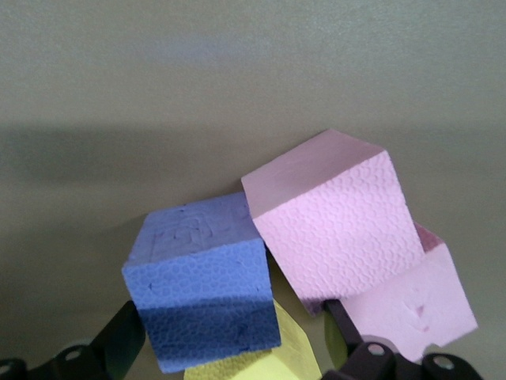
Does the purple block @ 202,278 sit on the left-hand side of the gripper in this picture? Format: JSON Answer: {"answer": true}
